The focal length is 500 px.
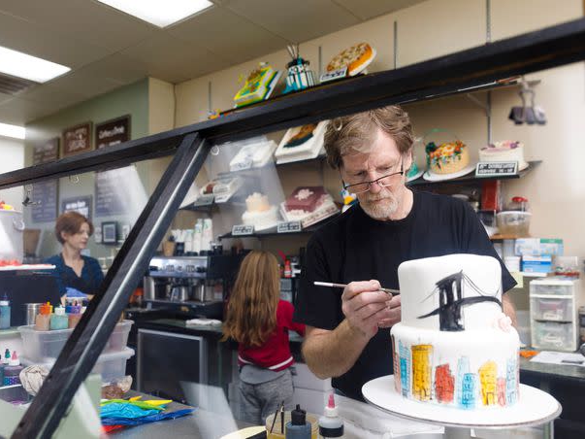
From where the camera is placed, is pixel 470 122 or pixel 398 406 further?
pixel 470 122

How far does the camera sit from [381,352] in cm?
148

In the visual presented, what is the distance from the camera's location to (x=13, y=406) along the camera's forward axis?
3.58 ft

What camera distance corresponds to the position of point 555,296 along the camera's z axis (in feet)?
8.50

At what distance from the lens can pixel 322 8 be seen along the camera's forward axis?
3.64 metres

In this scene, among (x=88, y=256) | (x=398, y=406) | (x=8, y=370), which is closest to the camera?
(x=398, y=406)

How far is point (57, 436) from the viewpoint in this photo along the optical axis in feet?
2.60

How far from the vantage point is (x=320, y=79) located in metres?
3.65

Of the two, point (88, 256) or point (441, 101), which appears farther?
point (441, 101)

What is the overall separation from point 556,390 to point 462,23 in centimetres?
240

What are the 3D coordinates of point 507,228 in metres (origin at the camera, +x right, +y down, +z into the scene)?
(1.29, 0.05, 2.95)

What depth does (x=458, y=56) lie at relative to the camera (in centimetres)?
66

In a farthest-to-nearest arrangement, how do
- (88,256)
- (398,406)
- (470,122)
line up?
(470,122) > (88,256) > (398,406)

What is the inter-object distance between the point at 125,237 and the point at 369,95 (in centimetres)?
51

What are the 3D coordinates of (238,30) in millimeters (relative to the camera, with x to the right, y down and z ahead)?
(-435, -1516, 4034)

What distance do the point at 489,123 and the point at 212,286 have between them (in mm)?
2446

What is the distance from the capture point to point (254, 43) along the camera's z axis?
14.0ft

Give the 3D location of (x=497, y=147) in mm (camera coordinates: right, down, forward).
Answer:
(1205, -425, 2908)

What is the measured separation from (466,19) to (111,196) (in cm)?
289

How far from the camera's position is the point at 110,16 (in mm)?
3831

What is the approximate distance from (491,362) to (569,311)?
2068 millimetres

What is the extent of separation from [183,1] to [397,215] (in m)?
2.83

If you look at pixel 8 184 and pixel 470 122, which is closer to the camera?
pixel 8 184
